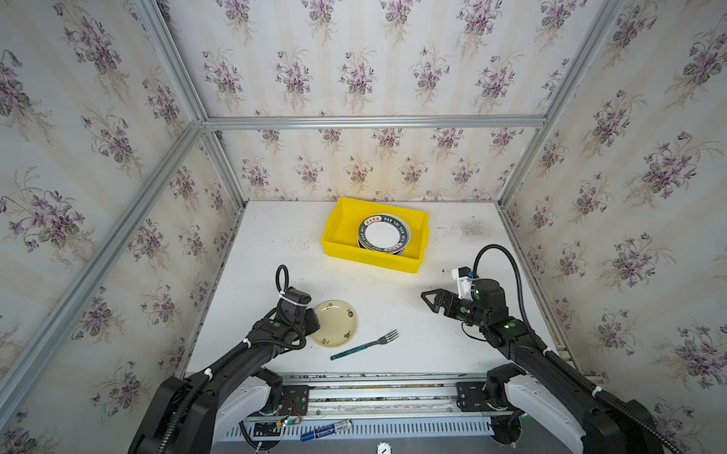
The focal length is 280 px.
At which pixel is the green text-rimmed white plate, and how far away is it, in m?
(390, 233), 1.051 m
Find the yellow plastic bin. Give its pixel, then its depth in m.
(339, 239), 1.119 m
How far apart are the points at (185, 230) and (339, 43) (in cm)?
76.9
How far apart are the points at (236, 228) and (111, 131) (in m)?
0.597
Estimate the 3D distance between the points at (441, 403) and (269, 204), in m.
0.993
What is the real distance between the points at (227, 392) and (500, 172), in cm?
120.8
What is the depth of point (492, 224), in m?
1.183
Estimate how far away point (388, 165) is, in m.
1.165
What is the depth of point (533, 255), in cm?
109.8
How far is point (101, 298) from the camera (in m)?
0.608
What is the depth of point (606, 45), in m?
0.781
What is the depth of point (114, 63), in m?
0.645
